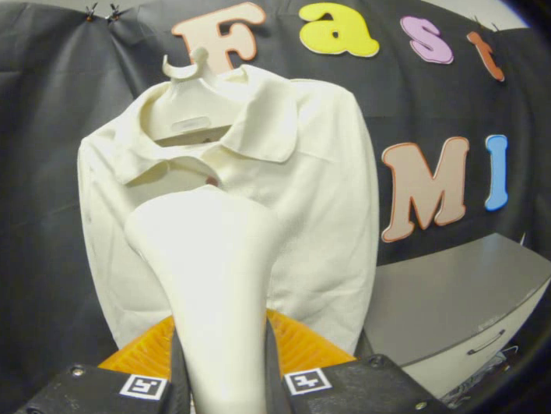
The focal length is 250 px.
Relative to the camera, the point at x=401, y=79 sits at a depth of 54.1 centimeters.
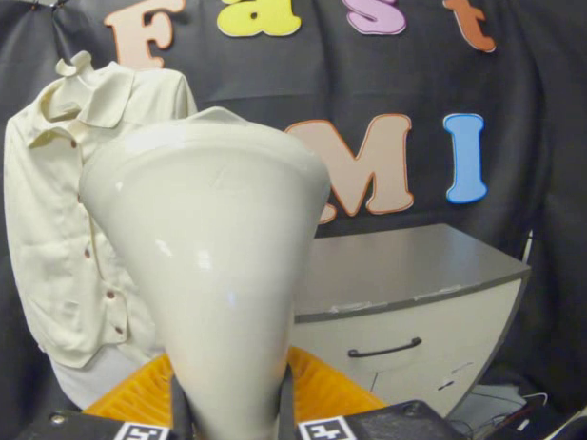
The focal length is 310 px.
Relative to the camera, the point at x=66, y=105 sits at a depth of 36.4 centimeters.
